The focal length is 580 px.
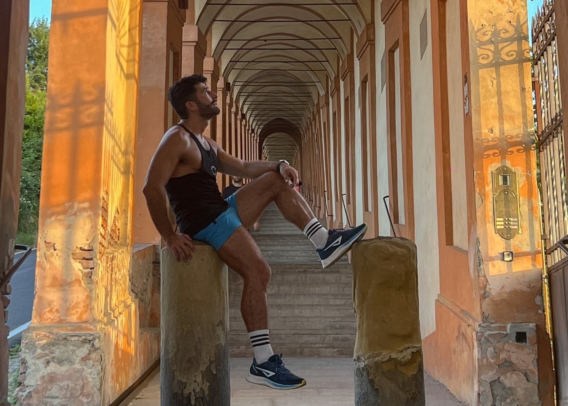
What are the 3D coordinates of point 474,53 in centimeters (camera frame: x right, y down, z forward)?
(162, -127, 496)

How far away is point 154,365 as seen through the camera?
704 centimetres

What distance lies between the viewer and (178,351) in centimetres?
309

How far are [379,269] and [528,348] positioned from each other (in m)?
2.44

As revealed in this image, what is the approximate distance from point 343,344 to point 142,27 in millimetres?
5517

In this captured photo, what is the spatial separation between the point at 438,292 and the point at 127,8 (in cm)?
447

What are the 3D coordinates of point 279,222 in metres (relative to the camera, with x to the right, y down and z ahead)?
(-0.15, 0.68, 20.59)

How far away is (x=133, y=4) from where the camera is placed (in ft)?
20.2

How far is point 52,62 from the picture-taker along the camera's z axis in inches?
195

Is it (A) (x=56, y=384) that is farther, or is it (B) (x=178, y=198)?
(A) (x=56, y=384)

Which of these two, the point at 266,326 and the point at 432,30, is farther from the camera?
the point at 432,30

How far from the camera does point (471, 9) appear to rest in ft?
16.4

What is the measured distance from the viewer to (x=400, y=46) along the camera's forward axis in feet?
27.0

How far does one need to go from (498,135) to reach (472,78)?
0.53 metres

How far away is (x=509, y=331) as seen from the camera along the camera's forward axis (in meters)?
4.65

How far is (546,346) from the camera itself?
4.63 m

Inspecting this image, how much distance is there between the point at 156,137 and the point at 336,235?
5.12 metres

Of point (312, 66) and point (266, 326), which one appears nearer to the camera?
point (266, 326)

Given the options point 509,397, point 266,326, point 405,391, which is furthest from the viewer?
point 509,397

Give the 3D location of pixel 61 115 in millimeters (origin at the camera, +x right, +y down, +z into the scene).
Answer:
(-1884, -741, 4957)

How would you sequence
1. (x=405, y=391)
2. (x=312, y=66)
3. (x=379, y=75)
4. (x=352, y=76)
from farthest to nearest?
(x=312, y=66) > (x=352, y=76) > (x=379, y=75) > (x=405, y=391)

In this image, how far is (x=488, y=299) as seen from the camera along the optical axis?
4.75m

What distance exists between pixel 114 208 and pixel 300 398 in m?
2.42
